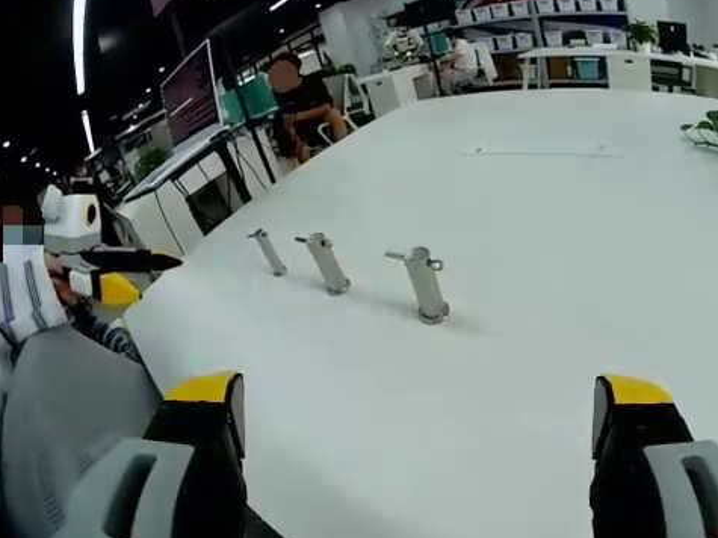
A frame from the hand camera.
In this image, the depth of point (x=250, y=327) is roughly 33.8 centimetres.
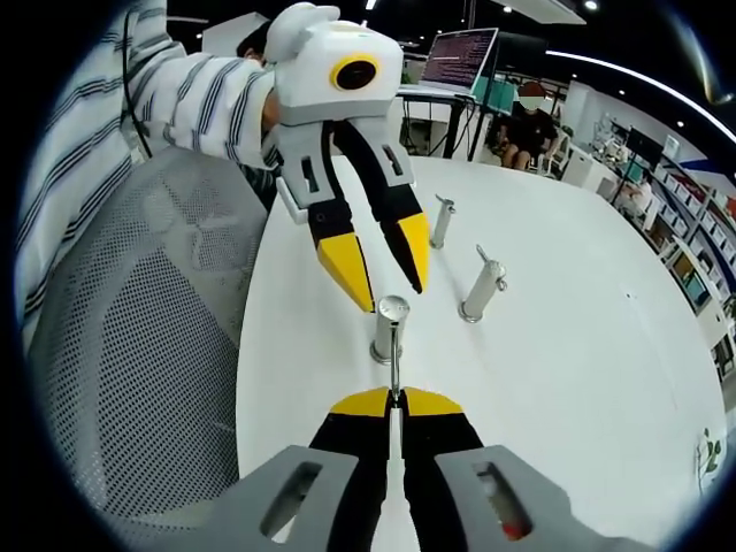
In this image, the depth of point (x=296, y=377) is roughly 17.4 centimetres.
